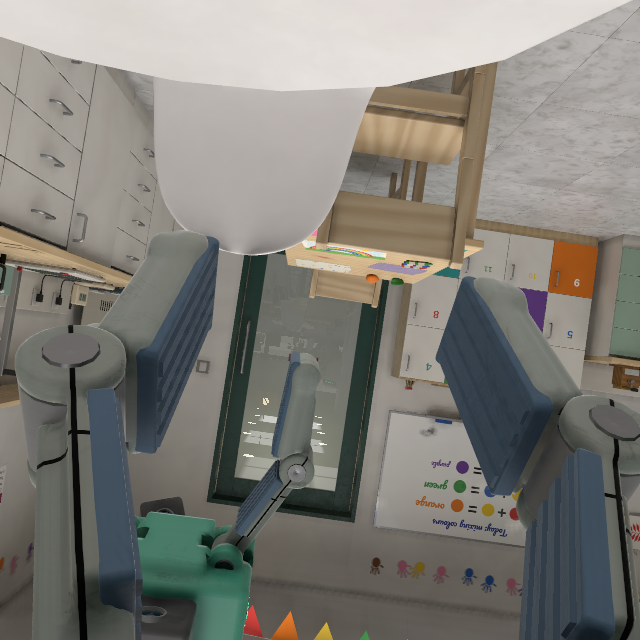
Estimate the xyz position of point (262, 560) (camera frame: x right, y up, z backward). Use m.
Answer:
(-0.384, -1.606, -4.090)

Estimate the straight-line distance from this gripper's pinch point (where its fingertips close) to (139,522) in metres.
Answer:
0.20

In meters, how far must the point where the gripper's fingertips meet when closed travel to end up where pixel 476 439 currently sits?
0.04

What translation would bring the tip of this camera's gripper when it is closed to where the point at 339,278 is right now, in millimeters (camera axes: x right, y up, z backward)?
(97, 213, -3000)

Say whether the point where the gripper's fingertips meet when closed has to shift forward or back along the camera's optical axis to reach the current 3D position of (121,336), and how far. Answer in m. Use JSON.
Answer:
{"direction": "back", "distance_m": 0.034}

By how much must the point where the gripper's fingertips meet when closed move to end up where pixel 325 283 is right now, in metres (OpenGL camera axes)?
(0.025, 0.187, -3.000)

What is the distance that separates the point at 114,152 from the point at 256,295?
196.7cm

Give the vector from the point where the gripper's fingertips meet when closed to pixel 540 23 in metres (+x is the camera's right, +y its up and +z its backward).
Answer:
(0.121, 0.168, -0.217)

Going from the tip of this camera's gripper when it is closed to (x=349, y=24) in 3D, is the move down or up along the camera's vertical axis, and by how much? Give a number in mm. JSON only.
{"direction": "up", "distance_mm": 182}

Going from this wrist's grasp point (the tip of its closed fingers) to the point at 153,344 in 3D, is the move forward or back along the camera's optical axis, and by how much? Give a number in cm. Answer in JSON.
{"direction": "back", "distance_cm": 3.3}

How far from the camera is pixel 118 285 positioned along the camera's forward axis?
10.409 feet

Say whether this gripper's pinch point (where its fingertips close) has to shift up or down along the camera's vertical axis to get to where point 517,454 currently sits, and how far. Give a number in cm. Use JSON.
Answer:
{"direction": "down", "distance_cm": 2.2}

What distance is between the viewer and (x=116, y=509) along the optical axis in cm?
6.8

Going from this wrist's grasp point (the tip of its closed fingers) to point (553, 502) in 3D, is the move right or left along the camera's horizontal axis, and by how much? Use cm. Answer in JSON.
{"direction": "right", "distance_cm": 3.2}

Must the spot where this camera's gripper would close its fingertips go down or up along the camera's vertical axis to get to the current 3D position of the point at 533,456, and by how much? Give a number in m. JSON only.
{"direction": "down", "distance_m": 0.022}

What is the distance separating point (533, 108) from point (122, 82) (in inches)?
60.88

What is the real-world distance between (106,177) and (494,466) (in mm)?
2429

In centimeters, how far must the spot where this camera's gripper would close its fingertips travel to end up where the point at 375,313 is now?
415.2

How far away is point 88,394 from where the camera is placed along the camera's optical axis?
0.271 feet

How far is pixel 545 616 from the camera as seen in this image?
7.7 cm
